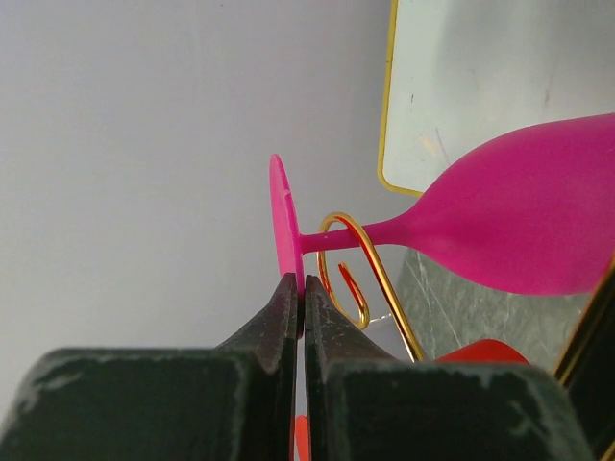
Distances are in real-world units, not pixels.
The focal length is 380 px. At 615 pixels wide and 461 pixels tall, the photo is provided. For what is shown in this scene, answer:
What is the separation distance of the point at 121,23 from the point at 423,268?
503mm

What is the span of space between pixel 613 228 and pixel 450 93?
0.232m

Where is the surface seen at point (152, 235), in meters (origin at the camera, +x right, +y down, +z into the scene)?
(-0.177, 0.003, 0.431)

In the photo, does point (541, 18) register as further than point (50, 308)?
No

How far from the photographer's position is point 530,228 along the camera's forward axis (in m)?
0.135

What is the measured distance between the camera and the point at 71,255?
16.02 inches

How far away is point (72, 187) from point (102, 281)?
129 mm

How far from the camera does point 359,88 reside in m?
0.416

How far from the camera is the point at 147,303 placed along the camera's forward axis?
19.15 inches

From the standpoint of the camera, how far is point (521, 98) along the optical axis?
0.299m

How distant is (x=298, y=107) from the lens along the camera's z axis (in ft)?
1.321

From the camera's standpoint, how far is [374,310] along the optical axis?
0.714 metres

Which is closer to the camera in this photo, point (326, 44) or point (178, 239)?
point (326, 44)

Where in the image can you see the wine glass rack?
(351, 259)

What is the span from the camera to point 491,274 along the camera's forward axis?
0.477 ft

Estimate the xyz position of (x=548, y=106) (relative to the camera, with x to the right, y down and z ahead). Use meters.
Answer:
(0.189, -0.099, 0.291)

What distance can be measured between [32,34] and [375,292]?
1.892 ft

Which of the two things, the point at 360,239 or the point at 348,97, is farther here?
the point at 348,97
